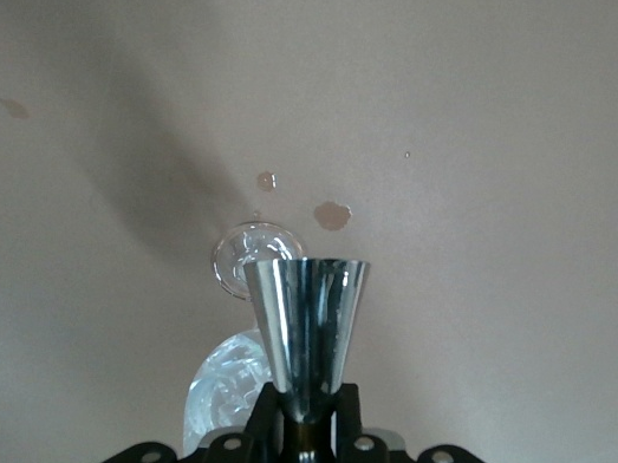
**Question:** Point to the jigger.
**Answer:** 307,315

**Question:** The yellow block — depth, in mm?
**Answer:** No yellow block in view.

